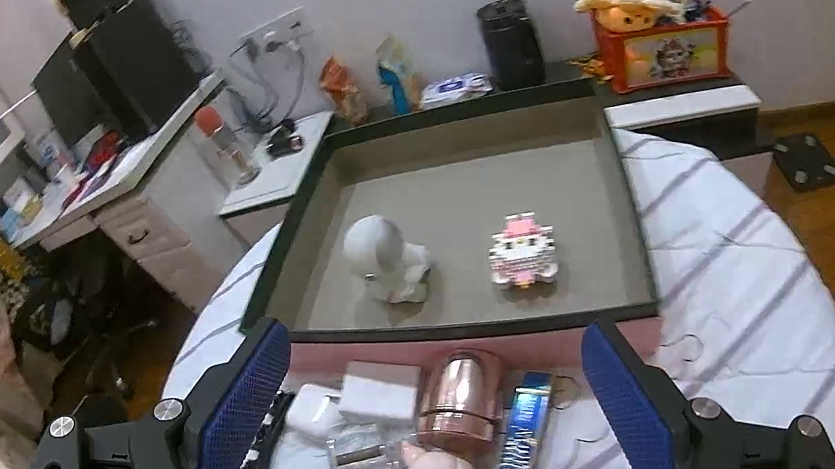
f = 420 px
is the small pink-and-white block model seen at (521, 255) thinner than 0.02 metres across no
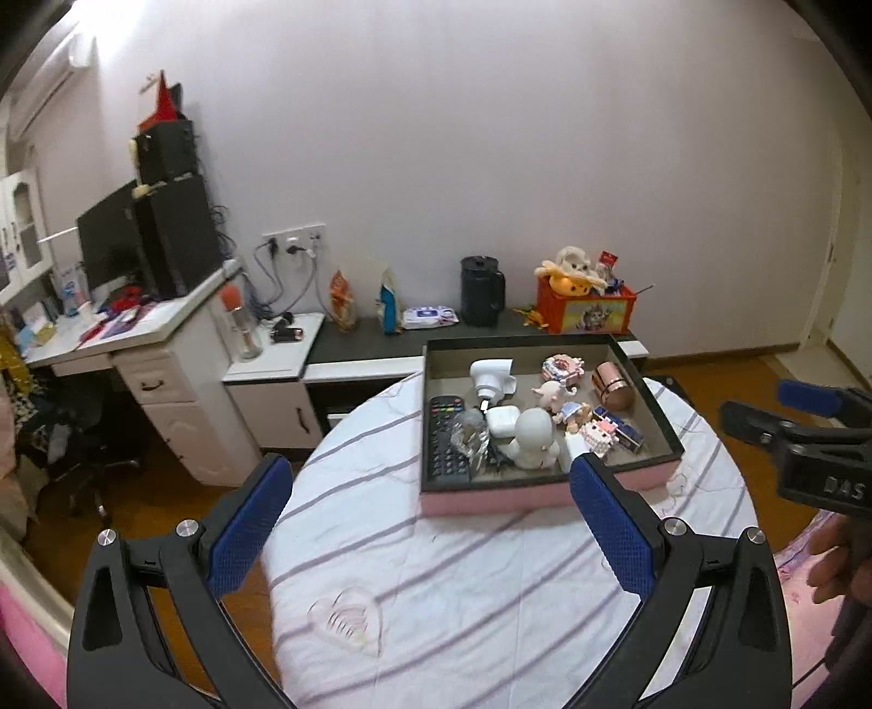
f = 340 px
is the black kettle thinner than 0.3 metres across yes
